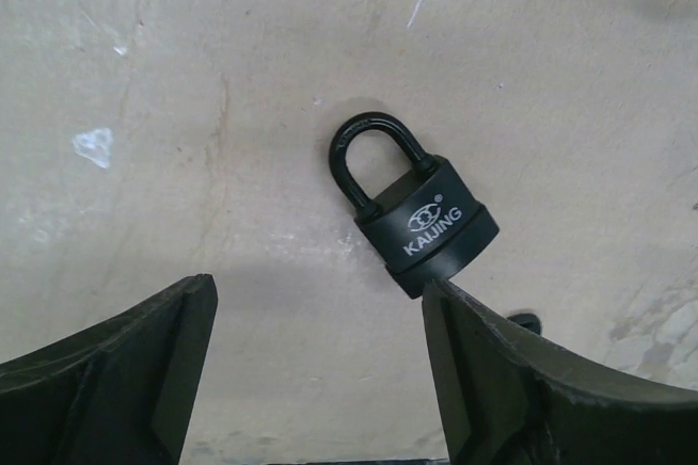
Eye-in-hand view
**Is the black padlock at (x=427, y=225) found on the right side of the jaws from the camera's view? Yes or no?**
yes

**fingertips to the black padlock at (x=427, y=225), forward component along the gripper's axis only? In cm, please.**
approximately 5.7 centimetres

